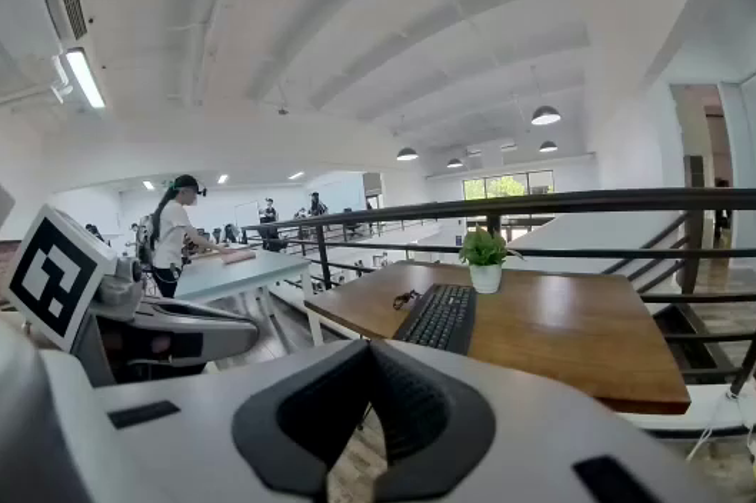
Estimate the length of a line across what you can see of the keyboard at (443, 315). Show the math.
Real size ~ 16.0 cm
Opposite edges: (411, 308), (473, 322)
Size in the image = sqrt((473 - 411)**2 + (322 - 308)**2) = 64 px
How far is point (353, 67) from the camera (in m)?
3.26
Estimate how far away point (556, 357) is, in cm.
28.6
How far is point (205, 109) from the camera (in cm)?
308.2
